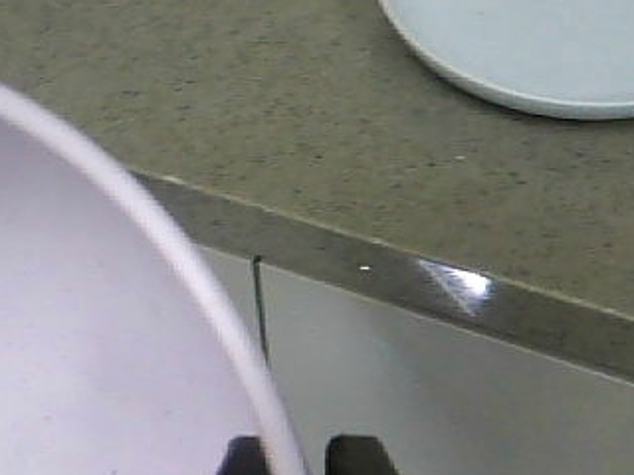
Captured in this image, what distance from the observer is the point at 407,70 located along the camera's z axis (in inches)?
21.11

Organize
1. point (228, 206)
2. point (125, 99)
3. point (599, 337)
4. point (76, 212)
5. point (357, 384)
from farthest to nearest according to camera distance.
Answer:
point (357, 384), point (125, 99), point (228, 206), point (599, 337), point (76, 212)

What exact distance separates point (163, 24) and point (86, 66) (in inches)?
2.05

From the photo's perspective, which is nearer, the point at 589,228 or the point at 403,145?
the point at 589,228

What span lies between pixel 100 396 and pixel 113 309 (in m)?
0.015

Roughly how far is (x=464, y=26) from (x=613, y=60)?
80 mm

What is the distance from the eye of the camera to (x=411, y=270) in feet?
1.544

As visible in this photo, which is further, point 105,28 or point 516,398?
point 105,28

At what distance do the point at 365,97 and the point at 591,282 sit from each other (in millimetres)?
157

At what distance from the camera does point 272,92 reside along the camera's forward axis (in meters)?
0.531

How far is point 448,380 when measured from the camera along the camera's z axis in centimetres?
53.6

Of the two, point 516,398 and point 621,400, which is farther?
point 516,398

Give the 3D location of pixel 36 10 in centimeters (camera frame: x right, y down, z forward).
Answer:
(-16.6, -13.4, 58.7)

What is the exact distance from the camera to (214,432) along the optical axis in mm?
127

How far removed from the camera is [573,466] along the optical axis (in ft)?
1.788

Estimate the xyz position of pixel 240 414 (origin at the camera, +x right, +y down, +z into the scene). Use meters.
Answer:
(-0.010, 0.022, 0.122)

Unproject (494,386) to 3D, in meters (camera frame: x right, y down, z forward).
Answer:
(0.094, 0.080, 0.521)

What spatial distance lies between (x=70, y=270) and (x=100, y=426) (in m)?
0.023

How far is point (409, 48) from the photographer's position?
21.52 inches

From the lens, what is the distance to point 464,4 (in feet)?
1.809

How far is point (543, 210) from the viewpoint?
0.472 metres

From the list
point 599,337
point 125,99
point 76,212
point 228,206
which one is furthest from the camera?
point 125,99

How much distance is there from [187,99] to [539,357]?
0.749 ft
